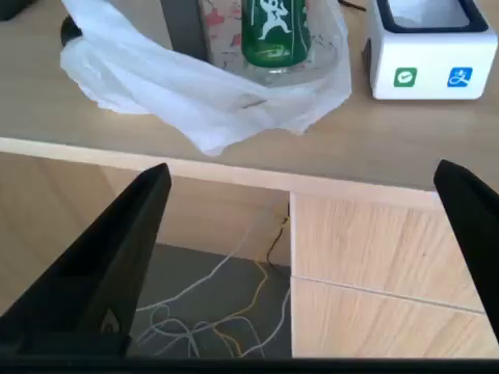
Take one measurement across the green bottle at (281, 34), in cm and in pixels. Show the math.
Real span ≈ 6.5 cm
Opposite edges: (242, 34), (309, 34)
Apparent span = 309 − 242 = 67 px
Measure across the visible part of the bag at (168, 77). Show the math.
Real span ≈ 22.6 cm
Opposite edges: (71, 77), (349, 77)
Apparent span = 349 − 71 = 278 px
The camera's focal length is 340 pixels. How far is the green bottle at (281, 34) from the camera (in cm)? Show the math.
Distance from the camera = focal length × real span / apparent span = 340 × 6.5 / 67 = 33.0 cm
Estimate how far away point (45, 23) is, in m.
0.540
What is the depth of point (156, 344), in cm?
112.1
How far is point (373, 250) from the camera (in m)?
0.300
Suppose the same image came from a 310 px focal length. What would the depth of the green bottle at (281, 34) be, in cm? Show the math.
Distance from the camera = focal length × real span / apparent span = 310 × 6.5 / 67 = 30.1 cm
